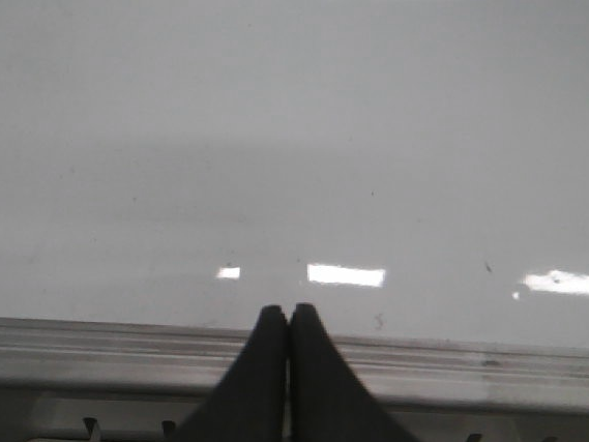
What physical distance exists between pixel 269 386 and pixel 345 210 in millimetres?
91

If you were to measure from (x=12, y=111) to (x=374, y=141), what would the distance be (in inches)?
4.56

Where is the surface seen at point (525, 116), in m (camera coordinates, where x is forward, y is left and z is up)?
(0.167, -0.076, 0.034)

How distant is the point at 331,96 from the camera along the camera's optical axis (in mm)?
165

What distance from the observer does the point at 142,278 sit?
0.16m

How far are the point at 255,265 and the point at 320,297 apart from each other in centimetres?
2.3

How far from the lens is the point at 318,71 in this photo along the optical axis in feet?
0.54

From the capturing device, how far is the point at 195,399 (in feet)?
0.52

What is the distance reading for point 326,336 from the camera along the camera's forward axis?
0.10m

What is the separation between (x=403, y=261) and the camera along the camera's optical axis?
0.539ft

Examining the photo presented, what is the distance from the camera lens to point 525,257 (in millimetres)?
166

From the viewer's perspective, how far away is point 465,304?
165 millimetres

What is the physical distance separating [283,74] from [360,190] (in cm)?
4.6

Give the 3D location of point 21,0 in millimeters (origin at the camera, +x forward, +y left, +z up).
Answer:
(161, 88, 71)
